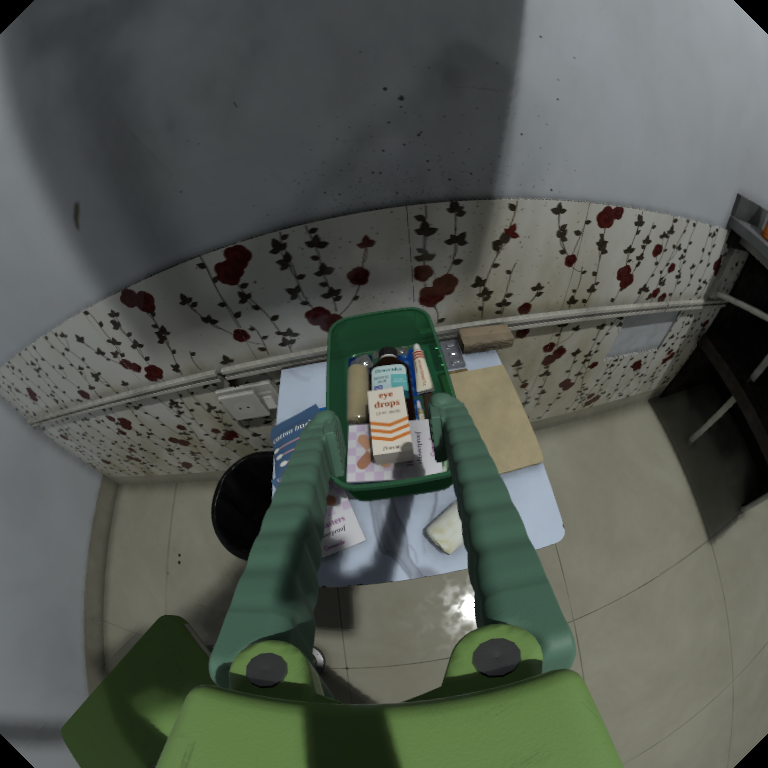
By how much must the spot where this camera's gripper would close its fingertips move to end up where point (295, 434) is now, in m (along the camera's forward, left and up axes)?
(0.186, 0.124, -0.035)

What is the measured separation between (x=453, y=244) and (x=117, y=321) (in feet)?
1.846

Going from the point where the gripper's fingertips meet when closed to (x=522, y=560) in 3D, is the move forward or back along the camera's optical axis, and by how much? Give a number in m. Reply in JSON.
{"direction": "back", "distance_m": 0.163}

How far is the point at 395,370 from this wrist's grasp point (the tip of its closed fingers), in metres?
0.216

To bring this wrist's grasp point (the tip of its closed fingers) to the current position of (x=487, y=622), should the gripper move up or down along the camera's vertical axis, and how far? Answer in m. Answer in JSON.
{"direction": "down", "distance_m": 0.020}

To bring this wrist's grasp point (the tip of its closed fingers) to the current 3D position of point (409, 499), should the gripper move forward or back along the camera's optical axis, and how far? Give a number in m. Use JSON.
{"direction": "forward", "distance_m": 0.137}

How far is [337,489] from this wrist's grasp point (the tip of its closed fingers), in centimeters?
19.0

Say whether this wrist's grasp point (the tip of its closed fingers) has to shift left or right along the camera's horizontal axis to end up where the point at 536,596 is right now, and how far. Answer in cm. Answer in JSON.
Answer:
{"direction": "right", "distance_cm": 3.4}

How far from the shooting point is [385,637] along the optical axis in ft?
1.987

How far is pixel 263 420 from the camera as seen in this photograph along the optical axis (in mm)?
673

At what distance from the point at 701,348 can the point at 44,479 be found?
2193mm

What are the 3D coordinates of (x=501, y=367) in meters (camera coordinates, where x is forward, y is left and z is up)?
(0.459, -0.181, 0.025)

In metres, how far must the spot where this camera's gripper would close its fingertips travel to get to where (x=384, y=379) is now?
0.206

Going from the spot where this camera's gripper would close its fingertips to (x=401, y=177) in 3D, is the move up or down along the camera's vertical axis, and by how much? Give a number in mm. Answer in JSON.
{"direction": "up", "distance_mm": 284}

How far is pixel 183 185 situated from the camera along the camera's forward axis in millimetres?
275

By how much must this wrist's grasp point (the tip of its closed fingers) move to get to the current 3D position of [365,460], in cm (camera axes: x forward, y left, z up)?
(13.3, 2.3, -5.7)

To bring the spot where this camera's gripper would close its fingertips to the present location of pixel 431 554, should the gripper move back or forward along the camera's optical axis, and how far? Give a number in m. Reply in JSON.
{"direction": "forward", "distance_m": 0.092}

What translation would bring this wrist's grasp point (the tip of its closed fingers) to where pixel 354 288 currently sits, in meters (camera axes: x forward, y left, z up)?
(0.207, 0.044, 0.173)

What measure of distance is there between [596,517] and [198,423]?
1.101 m

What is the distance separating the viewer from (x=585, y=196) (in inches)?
13.35
